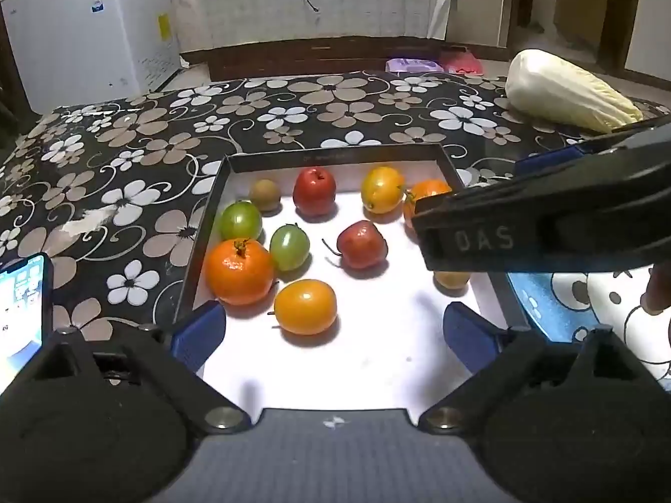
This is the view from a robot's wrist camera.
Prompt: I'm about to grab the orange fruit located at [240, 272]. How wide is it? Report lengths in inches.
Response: about 1.7 inches

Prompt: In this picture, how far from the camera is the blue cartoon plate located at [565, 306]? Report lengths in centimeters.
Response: about 20.8 centimeters

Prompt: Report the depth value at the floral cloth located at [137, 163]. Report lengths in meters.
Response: about 0.368 meters

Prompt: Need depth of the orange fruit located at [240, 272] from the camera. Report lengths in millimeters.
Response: about 209 millimeters

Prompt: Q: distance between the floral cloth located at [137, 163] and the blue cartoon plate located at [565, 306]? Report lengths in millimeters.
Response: about 419 millimeters

